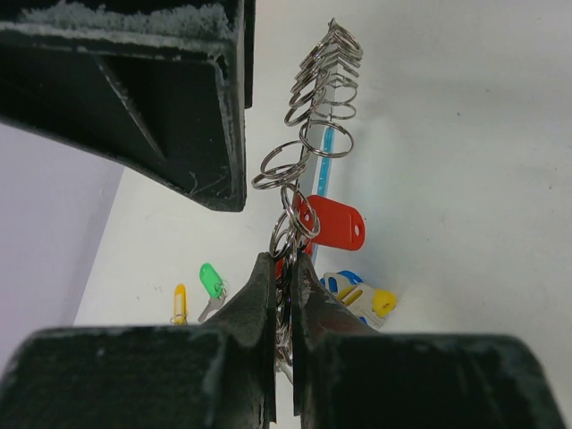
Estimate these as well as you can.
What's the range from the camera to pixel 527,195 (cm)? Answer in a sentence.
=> The distance from the camera to pixel 527,195 is 19.1 cm.
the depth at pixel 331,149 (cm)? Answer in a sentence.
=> The distance between the lens and pixel 331,149 is 28.9 cm.
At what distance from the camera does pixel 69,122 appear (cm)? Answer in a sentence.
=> The z-distance from the camera to pixel 69,122 is 8.8 cm.
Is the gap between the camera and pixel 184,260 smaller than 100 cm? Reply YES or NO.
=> YES
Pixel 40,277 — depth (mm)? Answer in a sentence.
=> The estimated depth of pixel 40,277 from the camera is 611 mm.
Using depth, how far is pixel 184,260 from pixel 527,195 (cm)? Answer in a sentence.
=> In the real scene, pixel 184,260 and pixel 527,195 are separated by 35.7 cm, point to point.
